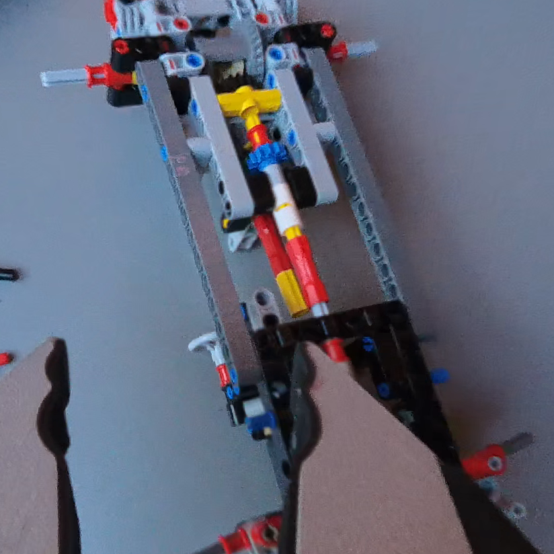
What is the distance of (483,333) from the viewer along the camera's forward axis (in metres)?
0.247

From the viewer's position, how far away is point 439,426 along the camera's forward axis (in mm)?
175

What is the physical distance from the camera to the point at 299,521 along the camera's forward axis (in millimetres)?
76

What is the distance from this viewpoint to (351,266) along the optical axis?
9.70 inches

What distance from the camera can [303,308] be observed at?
0.633ft

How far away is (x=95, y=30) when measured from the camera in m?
0.260

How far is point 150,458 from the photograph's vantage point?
201 mm

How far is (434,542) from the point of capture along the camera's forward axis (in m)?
0.076
